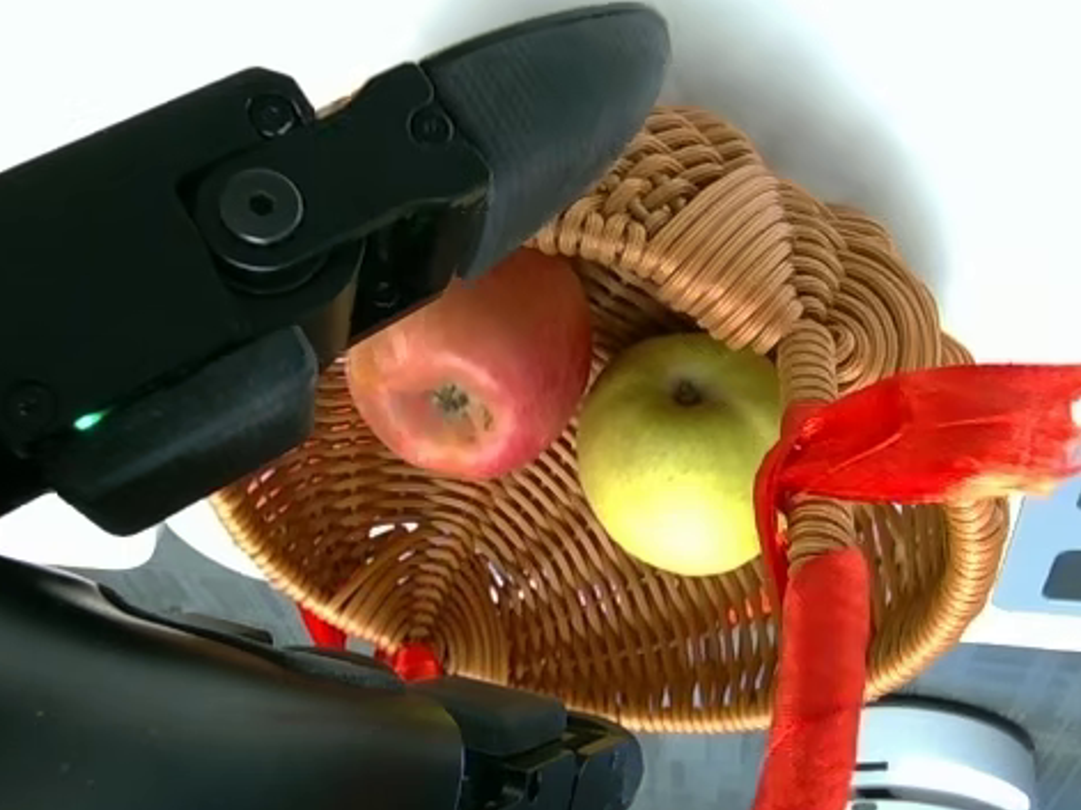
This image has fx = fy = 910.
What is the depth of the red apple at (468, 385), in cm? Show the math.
Real span ≈ 5.9 cm
Opposite edges: (382, 442), (586, 309)
Apparent span = √((586 − 382)² + (442 − 309)²) = 244 px
Depth = focal length × real span ÷ apparent span = 910 × 5.9 ÷ 244 = 22.0 cm
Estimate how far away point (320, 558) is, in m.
0.27
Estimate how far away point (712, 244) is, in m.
0.17
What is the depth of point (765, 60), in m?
0.20
